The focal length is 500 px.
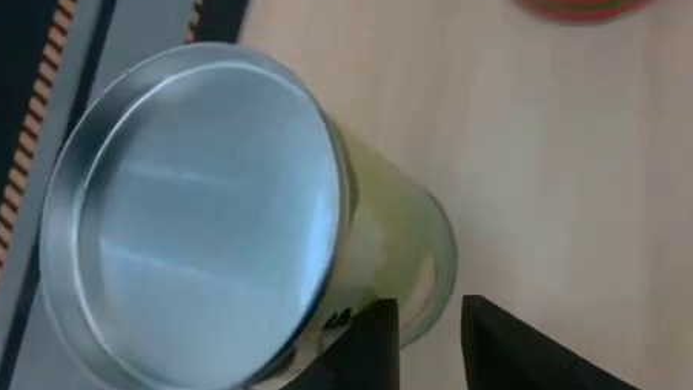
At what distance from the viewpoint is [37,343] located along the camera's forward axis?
5.099ft

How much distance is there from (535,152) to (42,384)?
5.788ft

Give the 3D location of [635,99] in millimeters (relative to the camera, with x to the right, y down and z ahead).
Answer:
(94, -31, 158)

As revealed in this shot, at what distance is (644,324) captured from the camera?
0.142 meters

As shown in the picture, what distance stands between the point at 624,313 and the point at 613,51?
87 mm

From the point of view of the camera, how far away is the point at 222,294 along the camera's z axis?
9.5 centimetres

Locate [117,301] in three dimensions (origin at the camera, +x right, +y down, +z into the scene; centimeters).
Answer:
(-4.7, 2.2, 10.4)

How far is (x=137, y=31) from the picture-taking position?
5.514 feet

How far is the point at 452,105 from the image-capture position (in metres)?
0.181

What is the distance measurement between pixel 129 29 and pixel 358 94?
1.725m

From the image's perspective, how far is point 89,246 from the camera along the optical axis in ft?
0.355

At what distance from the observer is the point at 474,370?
8.8cm

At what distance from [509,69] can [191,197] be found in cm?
12.4

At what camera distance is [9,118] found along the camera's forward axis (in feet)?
5.981

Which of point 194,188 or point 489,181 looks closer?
point 194,188

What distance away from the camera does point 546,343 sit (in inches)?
3.02

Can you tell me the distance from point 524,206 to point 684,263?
50mm

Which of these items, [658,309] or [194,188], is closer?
[194,188]

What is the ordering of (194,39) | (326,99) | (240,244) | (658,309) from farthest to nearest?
(194,39) > (326,99) > (658,309) > (240,244)

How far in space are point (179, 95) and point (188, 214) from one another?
0.083ft

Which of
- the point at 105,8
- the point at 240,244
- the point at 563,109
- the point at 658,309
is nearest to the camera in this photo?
the point at 240,244

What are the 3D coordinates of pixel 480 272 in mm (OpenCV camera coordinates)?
(45, 26, 164)

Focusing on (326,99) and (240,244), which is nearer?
(240,244)
